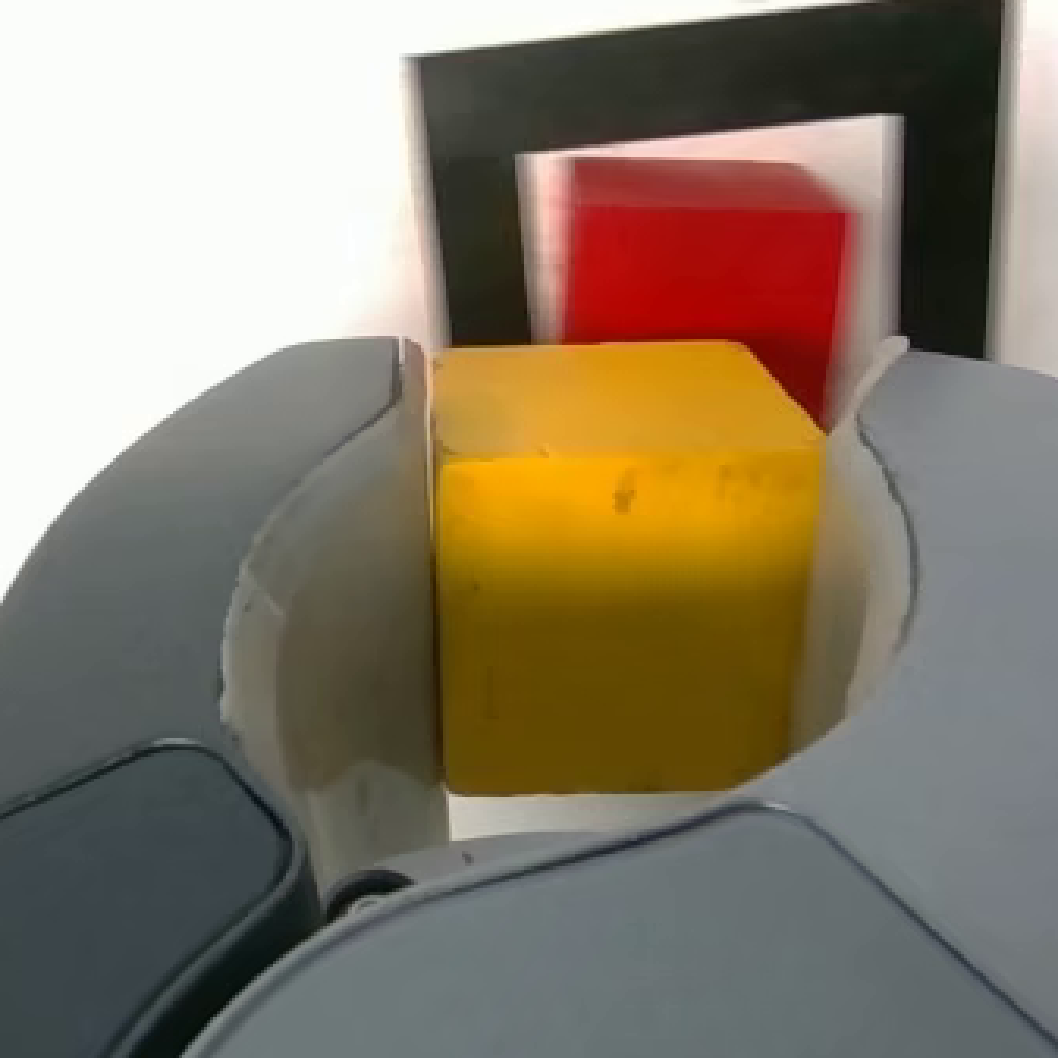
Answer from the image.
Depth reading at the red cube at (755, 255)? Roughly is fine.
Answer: ~17 centimetres
